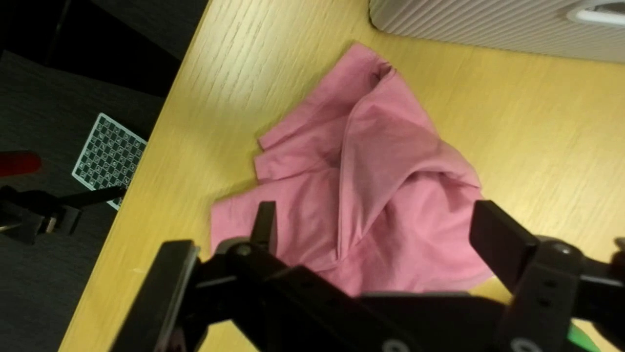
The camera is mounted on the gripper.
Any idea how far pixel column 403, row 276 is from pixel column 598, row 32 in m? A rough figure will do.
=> about 0.19 meters
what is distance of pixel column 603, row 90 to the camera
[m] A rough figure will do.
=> about 0.29 meters
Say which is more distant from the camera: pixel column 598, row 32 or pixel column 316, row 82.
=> pixel column 316, row 82
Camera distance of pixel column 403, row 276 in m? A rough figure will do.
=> about 0.25 meters
